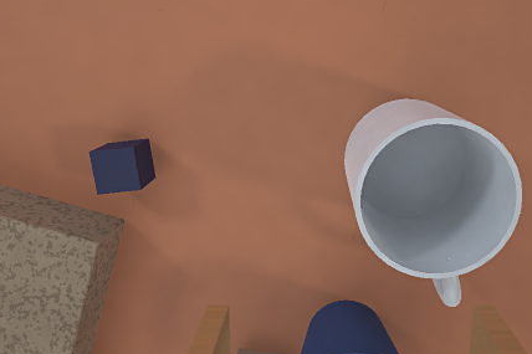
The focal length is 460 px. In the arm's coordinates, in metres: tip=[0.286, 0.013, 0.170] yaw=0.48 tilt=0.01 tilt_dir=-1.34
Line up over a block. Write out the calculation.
Block: at (122, 167)
Spot straight below the gripper: (329, 161)
Offset right in the picture: about -0.135 m
Offset up in the picture: about 0.003 m
Picture right, in the arm's axes = (cos(yaw), sin(yaw)) = (cos(0.48), sin(0.48)) = (0.887, 0.462)
Picture up, in the arm's axes = (-sin(yaw), cos(yaw)) = (-0.462, 0.887)
Move = offset right * picture right + offset up * picture up = -0.135 * (0.887, 0.462) + 0.003 * (-0.462, 0.887) = (-0.121, -0.060) m
New position = tip + move = (0.286, 0.013) + (-0.121, -0.060) = (0.165, -0.047) m
Length of the move = sqrt((-0.121)^2 + (-0.060)^2) = 0.135 m
Already lined up (within 0.02 m)? 0.135 >= 0.02, so no
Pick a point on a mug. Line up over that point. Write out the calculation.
Mug: at (431, 191)
Spot straight below the gripper: (329, 161)
Offset right in the picture: about 0.073 m
Offset up in the picture: about -0.021 m
Picture right, in the arm's axes = (cos(yaw), sin(yaw)) = (cos(0.48), sin(0.48)) = (0.887, 0.462)
Picture up, in the arm's axes = (-sin(yaw), cos(yaw)) = (-0.462, 0.887)
Move = offset right * picture right + offset up * picture up = 0.073 * (0.887, 0.462) + (-0.021) * (-0.462, 0.887) = (0.074, 0.015) m
New position = tip + move = (0.286, 0.013) + (0.074, 0.015) = (0.360, 0.028) m
Length of the move = sqrt(0.074^2 + 0.015^2) = 0.076 m
Already lined up (within 0.02 m)? 0.076 >= 0.02, so no
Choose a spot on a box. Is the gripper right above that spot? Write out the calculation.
Box: at (31, 321)
Spot straight below the gripper: (329, 161)
Offset right in the picture: about -0.195 m
Offset up in the picture: about -0.098 m
Picture right, in the arm's axes = (cos(yaw), sin(yaw)) = (cos(0.48), sin(0.48)) = (0.887, 0.462)
Picture up, in the arm's axes = (-sin(yaw), cos(yaw)) = (-0.462, 0.887)
Move = offset right * picture right + offset up * picture up = -0.195 * (0.887, 0.462) + (-0.098) * (-0.462, 0.887) = (-0.128, -0.177) m
New position = tip + move = (0.286, 0.013) + (-0.128, -0.177) = (0.158, -0.164) m
Length of the move = sqrt((-0.128)^2 + (-0.177)^2) = 0.218 m
Lined up (within 0.02 m)? 0.218 >= 0.02, so no
